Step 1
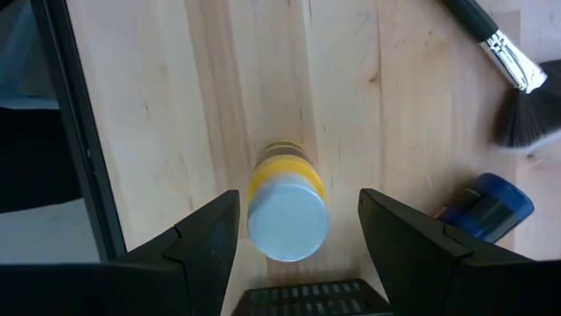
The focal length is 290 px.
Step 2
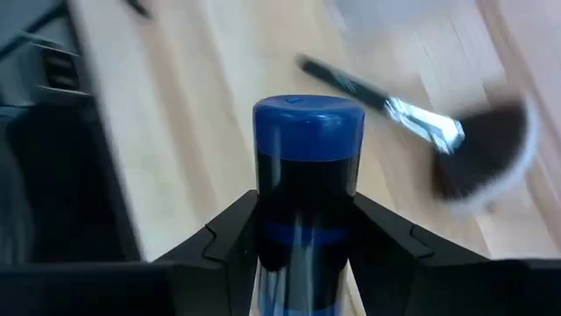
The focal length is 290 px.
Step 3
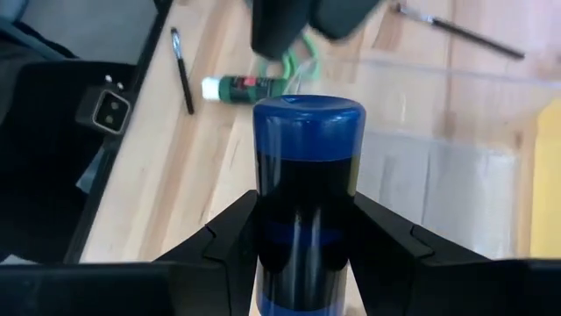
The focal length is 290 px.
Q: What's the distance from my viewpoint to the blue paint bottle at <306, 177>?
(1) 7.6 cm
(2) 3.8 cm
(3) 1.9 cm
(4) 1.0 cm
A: 1
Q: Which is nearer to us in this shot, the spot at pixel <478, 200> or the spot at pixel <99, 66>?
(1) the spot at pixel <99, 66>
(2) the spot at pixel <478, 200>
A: 2
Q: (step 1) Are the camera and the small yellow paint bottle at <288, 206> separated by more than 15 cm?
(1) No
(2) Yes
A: 1
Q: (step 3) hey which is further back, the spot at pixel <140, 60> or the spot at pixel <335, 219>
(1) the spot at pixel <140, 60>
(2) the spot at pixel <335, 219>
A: 1
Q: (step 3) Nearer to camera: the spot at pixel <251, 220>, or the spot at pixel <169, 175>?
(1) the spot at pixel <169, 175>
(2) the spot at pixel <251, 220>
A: 2
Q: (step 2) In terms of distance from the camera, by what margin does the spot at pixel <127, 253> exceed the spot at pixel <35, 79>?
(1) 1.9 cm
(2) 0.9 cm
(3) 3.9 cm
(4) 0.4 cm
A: 3
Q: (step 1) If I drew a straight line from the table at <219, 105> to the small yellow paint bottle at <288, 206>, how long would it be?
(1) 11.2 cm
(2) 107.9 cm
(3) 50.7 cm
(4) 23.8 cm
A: 1
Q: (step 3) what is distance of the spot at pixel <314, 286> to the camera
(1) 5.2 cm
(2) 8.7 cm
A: 2
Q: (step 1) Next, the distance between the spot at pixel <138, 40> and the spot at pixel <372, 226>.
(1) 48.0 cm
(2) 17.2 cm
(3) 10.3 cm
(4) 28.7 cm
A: 2
